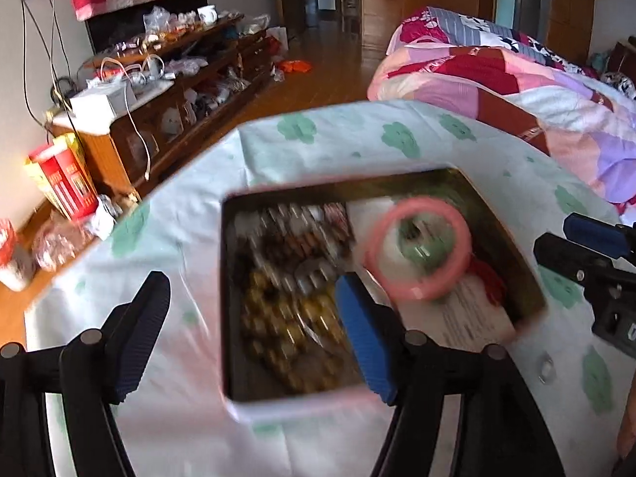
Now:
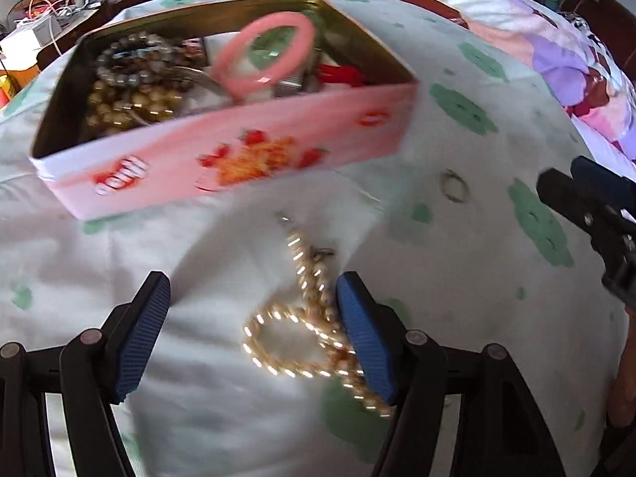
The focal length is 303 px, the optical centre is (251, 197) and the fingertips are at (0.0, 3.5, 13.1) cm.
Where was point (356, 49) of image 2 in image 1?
[488, 233]
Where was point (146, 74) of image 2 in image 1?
[313, 277]
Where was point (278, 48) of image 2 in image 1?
[430, 246]
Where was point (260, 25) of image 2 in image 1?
[411, 210]
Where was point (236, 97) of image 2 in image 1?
[392, 299]
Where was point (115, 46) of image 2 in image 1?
[266, 222]
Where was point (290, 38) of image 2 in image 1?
[444, 239]
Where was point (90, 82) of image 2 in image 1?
[242, 260]
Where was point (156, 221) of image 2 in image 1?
[329, 429]
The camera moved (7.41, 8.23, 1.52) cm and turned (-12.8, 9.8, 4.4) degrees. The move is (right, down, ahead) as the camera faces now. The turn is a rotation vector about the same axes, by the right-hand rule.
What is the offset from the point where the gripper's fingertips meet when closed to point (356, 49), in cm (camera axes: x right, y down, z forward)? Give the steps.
Same point in image 1: (488, 233)
Lens distortion: too large to triangulate
Depth ≈ 17.9 cm
Right of the camera ≈ 7.1 cm
Down from the camera ≈ -10.1 cm
Offset = (right, down, depth) - fingertips = (7.1, -10.1, 17.9) - (0.0, 3.5, 13.1) = (7.1, -13.6, 4.8) cm
Between the fingers? no
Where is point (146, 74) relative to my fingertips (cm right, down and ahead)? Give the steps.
Same point in image 1: (313, 277)
Lens distortion: too large to triangulate
Depth ≈ 16.3 cm
Right of the camera ≈ -6.3 cm
Down from the camera ≈ -7.4 cm
Offset = (right, down, depth) - fingertips = (-6.3, -7.4, 16.3) - (0.0, 3.5, 13.1) = (-6.3, -10.9, 3.2) cm
Between the fingers? no
